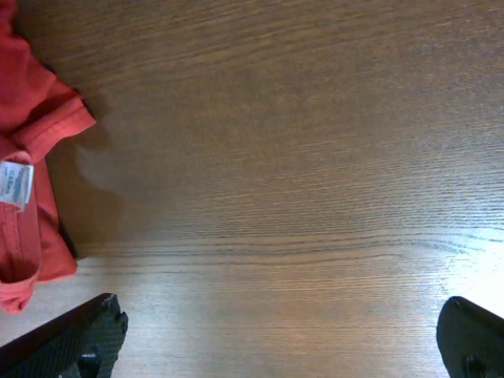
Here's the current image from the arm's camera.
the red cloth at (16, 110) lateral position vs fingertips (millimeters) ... left by 216
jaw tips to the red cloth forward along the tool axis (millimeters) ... 202
